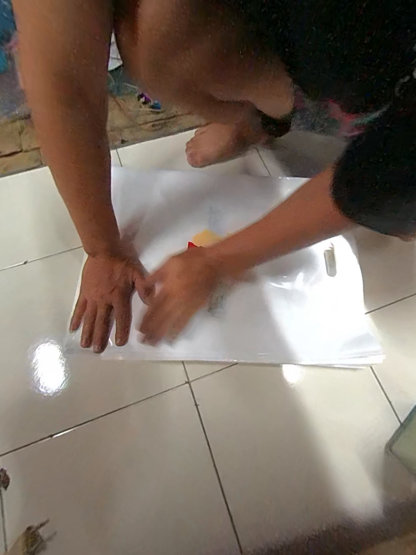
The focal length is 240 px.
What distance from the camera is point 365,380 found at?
0.42m

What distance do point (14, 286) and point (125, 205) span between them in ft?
0.91

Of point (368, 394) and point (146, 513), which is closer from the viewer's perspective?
point (146, 513)

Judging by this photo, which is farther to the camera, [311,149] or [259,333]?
[311,149]

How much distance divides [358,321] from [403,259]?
0.20m

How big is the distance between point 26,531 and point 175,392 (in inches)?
10.12

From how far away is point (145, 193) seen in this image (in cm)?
49.5

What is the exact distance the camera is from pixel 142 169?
1.698 feet

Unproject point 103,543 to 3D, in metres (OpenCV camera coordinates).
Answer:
(-0.144, 0.366, 0.337)

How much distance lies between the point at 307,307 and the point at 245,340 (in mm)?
123

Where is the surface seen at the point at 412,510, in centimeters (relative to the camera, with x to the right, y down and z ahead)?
(29.1, 33.2, 34.9)

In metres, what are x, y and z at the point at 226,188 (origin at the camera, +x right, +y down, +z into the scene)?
(0.039, -0.188, 0.519)

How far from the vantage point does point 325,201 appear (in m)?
0.27

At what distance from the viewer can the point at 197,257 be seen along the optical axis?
379 mm

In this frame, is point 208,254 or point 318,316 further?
point 318,316

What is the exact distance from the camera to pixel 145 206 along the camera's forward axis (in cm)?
48.2

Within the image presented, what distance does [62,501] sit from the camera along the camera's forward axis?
353 mm

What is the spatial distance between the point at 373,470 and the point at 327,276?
304 millimetres

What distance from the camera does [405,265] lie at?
0.50 metres

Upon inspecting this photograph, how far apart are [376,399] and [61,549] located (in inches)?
20.30

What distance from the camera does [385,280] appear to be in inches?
19.86
